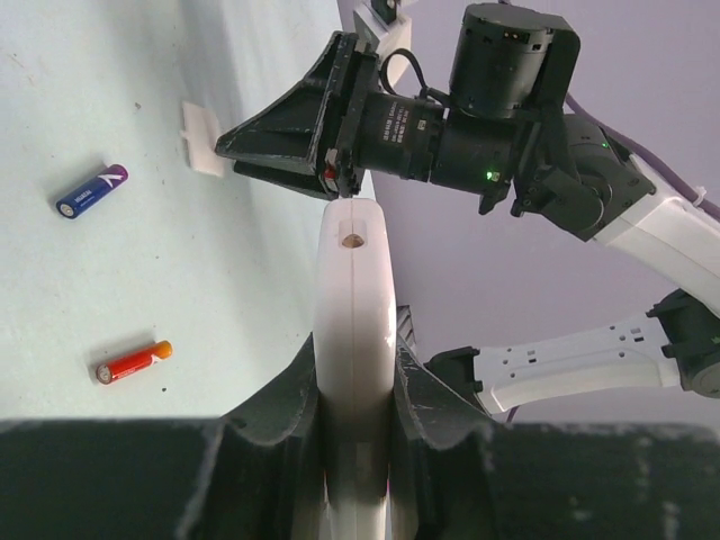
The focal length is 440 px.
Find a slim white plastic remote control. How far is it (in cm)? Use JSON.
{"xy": [353, 281], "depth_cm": 9.4}
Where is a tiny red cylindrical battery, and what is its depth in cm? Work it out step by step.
Location: (132, 361)
Edge pixels: (97, 376), (172, 344)
Apparent span = sqrt((172 - 97)^2 + (376 - 344)^2) = 82 px
True span: about 4.3 cm
Depth = focal length * true span / apparent span = 440 * 4.3 / 82 = 23.1 cm
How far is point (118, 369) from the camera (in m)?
0.217
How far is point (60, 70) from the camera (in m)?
0.216
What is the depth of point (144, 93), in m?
0.271
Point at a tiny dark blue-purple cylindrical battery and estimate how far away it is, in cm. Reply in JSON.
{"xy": [90, 191], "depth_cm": 21.5}
